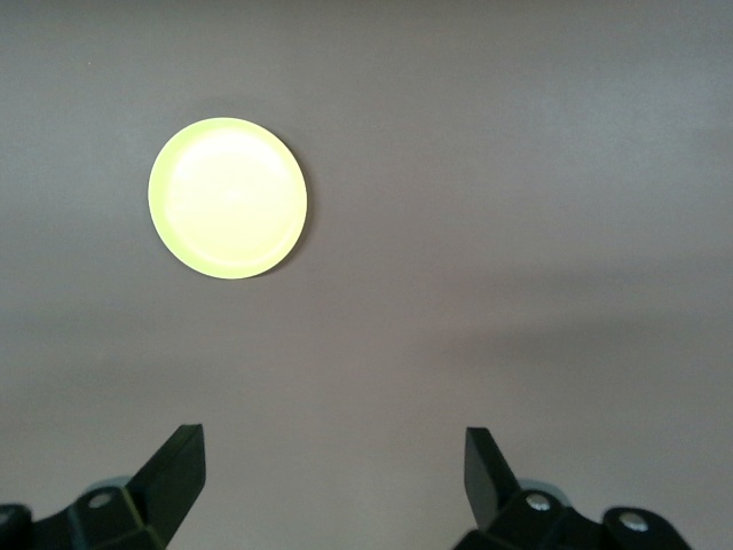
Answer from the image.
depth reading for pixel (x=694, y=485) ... 57.5 cm
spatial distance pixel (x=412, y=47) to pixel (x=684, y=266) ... 41.7 cm
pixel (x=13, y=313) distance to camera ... 55.1 cm
